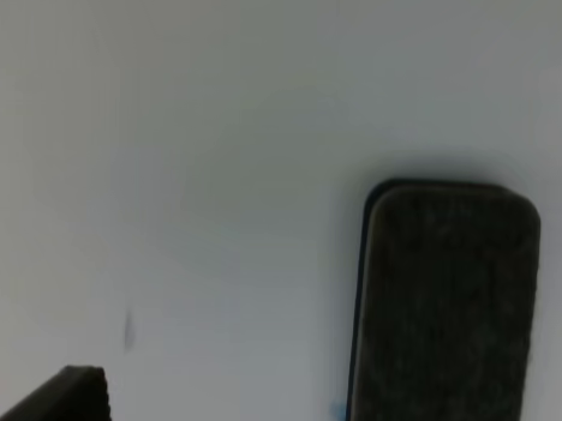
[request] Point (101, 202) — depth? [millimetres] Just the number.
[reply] 216
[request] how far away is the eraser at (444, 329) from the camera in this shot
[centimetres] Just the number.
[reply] 20.9
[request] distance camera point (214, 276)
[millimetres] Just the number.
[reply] 221
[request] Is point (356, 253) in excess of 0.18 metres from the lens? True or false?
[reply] true
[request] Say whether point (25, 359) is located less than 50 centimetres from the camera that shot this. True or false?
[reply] true
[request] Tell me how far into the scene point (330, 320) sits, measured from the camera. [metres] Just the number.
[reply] 0.225
